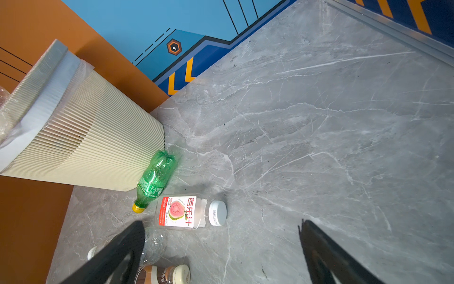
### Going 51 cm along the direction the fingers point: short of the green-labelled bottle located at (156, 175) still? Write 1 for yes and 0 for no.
0

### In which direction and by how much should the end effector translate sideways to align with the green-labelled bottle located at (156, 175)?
left by 15.3 cm

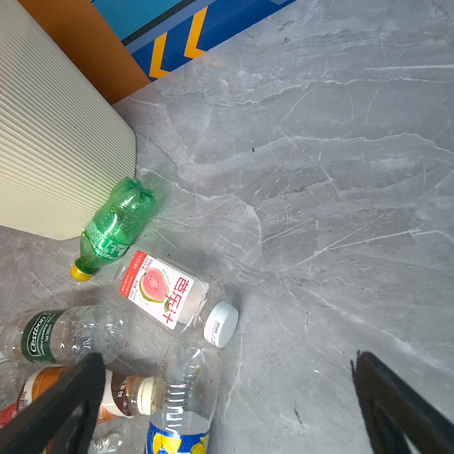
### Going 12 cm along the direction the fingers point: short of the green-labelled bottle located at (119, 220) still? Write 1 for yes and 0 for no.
1

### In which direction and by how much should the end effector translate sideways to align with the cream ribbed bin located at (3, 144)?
left by 23.0 cm

